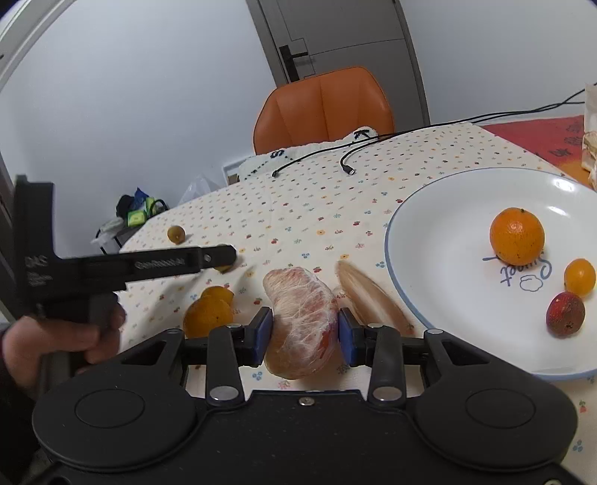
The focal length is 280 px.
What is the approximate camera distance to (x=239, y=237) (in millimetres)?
336

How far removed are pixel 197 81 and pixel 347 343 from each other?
181.5 cm

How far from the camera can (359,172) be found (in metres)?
0.390

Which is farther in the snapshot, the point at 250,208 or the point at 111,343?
the point at 250,208

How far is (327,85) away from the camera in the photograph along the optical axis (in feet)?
2.724

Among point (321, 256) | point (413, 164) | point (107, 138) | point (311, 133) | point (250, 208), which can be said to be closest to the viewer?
point (321, 256)

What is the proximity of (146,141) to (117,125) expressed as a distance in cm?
28.2

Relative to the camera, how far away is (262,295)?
0.233 metres

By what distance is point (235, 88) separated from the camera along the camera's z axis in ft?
4.801

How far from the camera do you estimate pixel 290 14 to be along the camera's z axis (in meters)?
1.213

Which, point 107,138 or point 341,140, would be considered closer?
point 341,140

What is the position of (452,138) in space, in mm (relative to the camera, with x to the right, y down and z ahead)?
(251, -186, 411)

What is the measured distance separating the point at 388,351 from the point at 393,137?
0.506 metres

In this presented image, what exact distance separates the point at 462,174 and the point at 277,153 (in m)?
0.716

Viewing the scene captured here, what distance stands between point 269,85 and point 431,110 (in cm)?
102.5

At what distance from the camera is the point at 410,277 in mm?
159

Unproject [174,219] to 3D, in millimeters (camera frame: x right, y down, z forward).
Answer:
(-253, -50, 490)

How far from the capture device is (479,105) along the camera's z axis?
0.977m

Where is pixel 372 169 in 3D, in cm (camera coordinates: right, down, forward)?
(9.5, -11.1, 38.8)

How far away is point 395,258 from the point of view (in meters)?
0.164

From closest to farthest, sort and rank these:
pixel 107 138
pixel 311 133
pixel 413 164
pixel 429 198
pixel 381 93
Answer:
pixel 429 198 < pixel 413 164 < pixel 381 93 < pixel 311 133 < pixel 107 138

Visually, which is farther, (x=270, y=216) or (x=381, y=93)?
(x=381, y=93)

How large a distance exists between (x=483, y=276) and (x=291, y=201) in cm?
27.0
